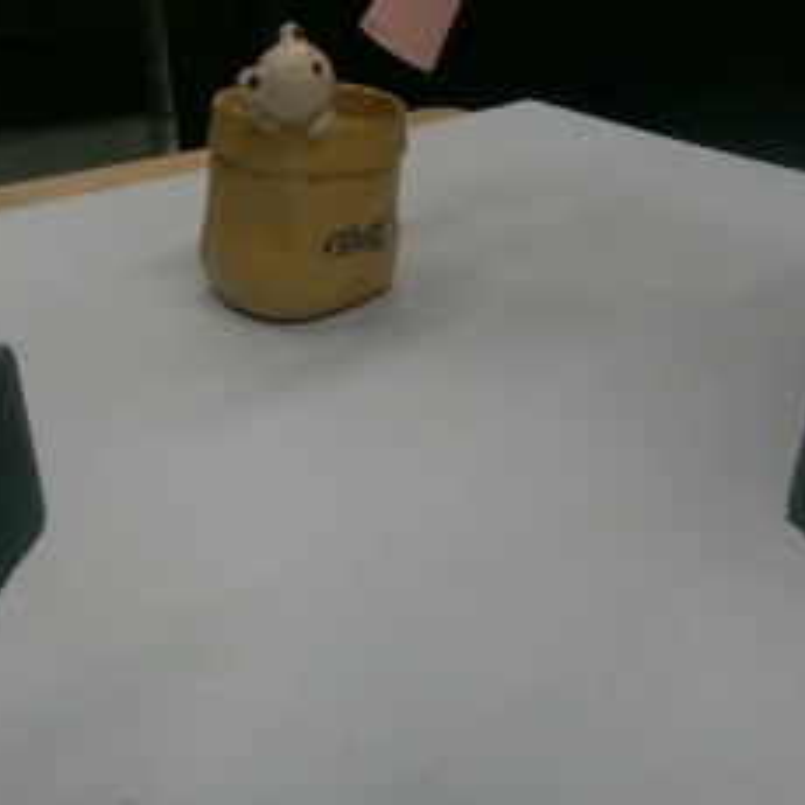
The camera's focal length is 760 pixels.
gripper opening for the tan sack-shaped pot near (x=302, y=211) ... 7 cm
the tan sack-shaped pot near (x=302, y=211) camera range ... 28 cm
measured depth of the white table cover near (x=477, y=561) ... 20 cm
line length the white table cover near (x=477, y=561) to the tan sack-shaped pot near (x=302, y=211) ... 15 cm
